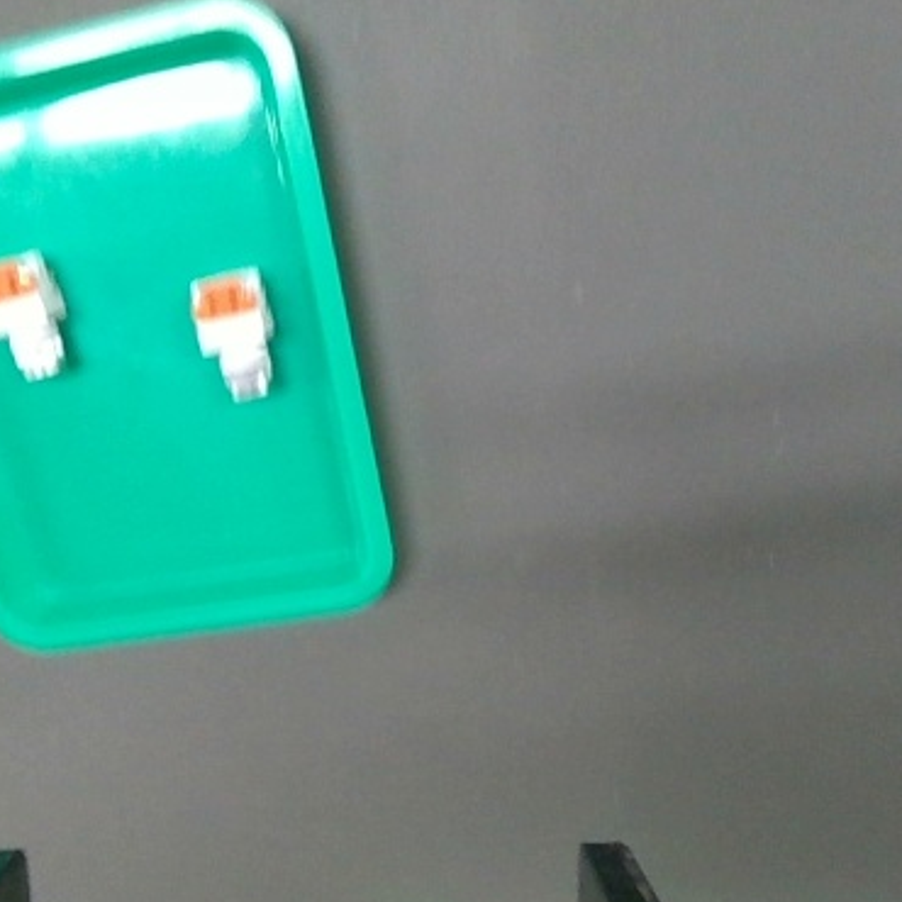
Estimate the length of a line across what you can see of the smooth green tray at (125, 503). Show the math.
Physical span ≈ 33.2 cm
Edges: (41, 37), (173, 632)
Span in pixels = √((173 − 41)² + (632 − 37)²) = 609 px
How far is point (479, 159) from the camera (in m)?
0.49
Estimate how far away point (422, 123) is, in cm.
48.9
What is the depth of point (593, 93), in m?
0.48
